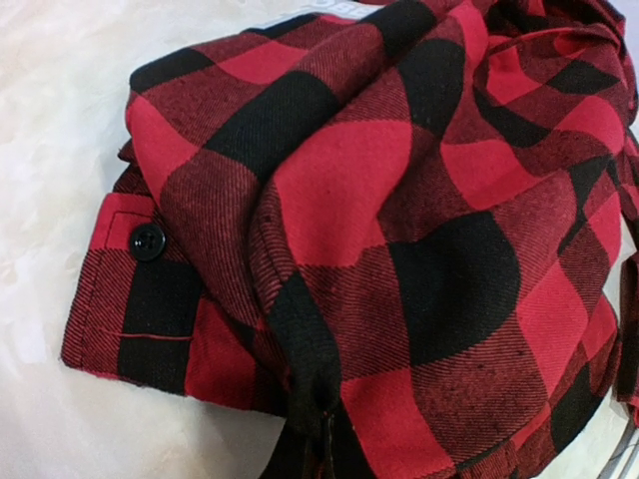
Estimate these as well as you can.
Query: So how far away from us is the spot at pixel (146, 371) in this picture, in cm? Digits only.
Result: 8.4
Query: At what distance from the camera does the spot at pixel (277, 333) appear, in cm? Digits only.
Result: 7.7
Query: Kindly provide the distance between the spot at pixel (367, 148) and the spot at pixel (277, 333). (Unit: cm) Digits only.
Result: 5.3
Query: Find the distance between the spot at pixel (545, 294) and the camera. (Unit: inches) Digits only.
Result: 3.9
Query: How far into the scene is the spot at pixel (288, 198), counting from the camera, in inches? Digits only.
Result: 3.4
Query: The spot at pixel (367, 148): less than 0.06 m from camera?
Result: No.
